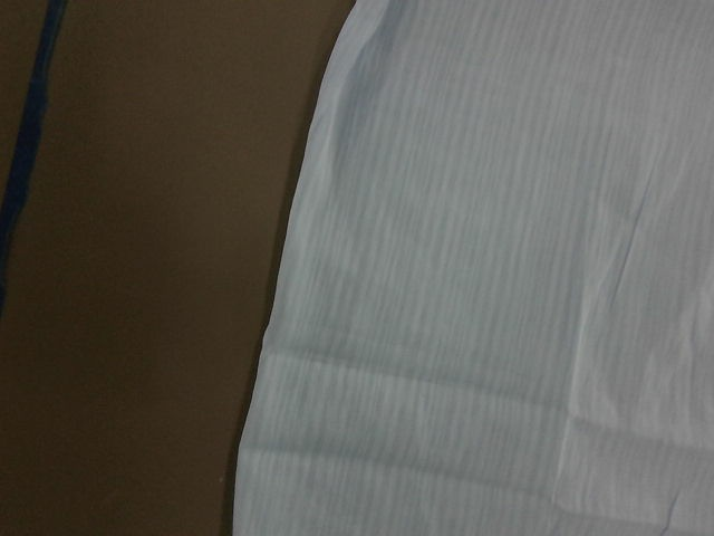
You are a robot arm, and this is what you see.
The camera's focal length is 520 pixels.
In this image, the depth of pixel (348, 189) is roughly 25 cm.
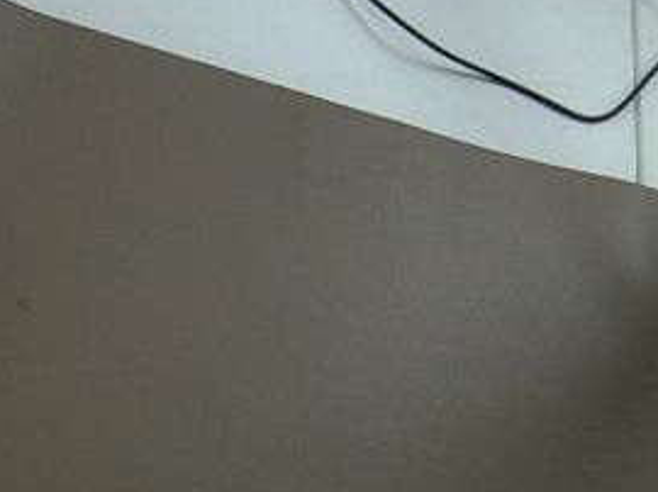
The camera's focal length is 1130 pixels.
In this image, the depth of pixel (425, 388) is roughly 38 cm.
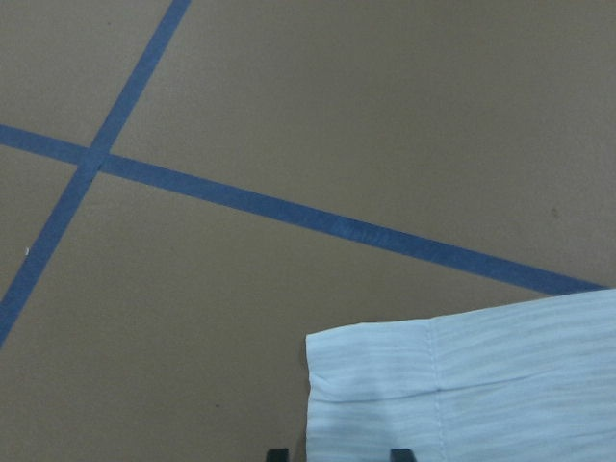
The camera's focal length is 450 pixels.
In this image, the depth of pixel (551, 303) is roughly 18 cm.
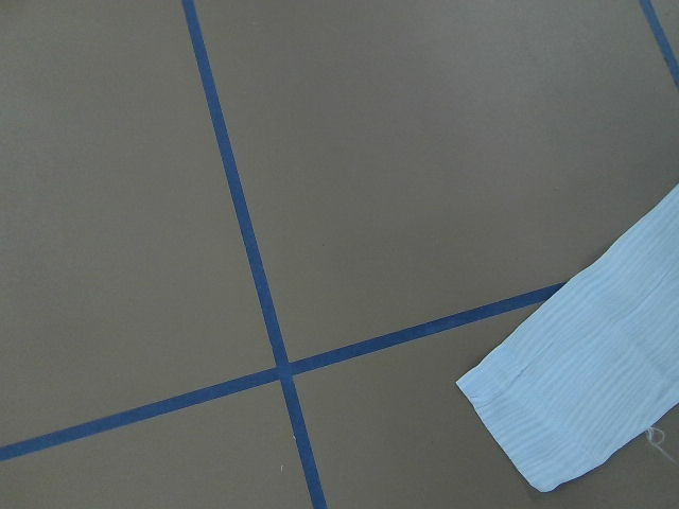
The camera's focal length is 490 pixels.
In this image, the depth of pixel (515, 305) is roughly 39 cm.
